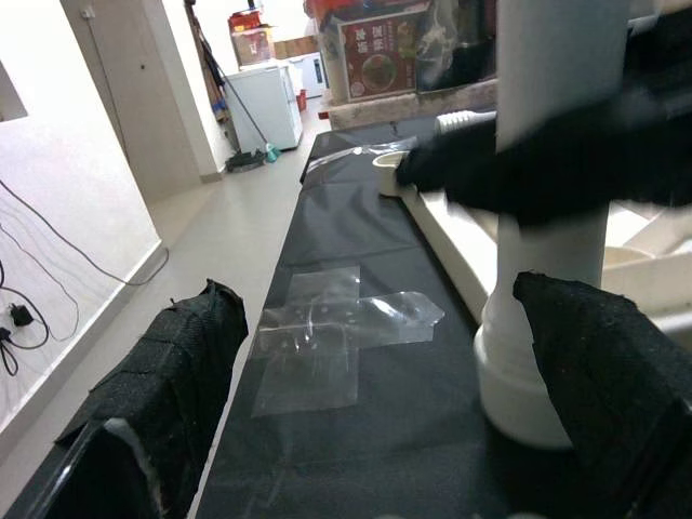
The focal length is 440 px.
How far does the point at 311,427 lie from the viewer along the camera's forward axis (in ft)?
0.670

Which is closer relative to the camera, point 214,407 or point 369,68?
point 214,407

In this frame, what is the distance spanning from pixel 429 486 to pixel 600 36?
0.161m

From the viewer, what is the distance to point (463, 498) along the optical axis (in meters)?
0.161

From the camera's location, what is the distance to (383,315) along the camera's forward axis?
0.894 feet

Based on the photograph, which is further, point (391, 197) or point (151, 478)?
point (391, 197)

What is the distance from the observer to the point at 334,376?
232mm

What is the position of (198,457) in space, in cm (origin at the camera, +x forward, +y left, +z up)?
(7.5, 2.5, -3.4)

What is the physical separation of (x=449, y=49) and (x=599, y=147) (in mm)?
1057

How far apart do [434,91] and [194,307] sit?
108.1 centimetres

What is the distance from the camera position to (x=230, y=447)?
0.665 feet

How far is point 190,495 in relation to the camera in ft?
0.242

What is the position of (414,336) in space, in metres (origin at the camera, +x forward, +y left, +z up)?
(0.249, -0.041, -0.044)

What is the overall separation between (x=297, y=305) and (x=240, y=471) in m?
0.129

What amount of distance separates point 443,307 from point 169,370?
219mm

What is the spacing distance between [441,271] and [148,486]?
0.261 metres

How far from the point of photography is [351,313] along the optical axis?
0.922 feet

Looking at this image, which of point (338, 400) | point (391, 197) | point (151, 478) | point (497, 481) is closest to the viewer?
point (151, 478)

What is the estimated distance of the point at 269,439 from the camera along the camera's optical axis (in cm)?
20.2

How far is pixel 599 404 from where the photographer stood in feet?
0.237

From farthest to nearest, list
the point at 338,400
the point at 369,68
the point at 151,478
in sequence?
the point at 369,68 → the point at 338,400 → the point at 151,478

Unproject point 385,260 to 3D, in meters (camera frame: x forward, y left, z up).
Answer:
(0.338, -0.033, 0.000)
